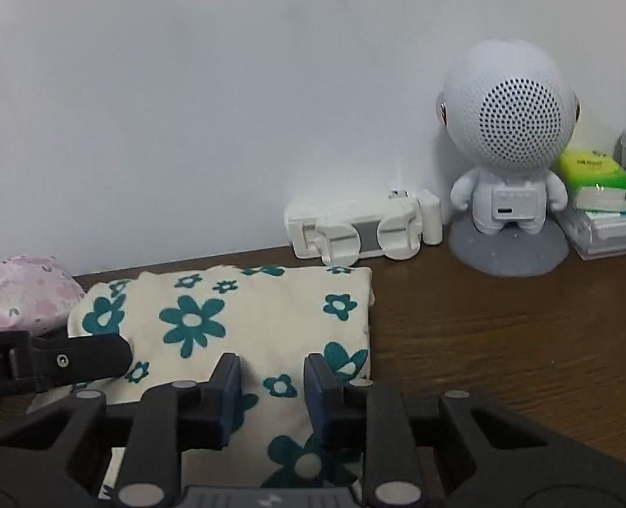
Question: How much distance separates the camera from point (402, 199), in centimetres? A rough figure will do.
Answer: 29 cm.

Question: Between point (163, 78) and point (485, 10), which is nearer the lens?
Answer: Point (485, 10).

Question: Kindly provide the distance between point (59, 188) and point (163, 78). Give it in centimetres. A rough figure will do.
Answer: 14 cm.

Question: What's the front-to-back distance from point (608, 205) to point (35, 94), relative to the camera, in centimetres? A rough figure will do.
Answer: 5 cm.

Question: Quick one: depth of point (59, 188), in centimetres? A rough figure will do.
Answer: 33 cm.

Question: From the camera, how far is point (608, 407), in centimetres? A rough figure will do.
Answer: 16 cm.

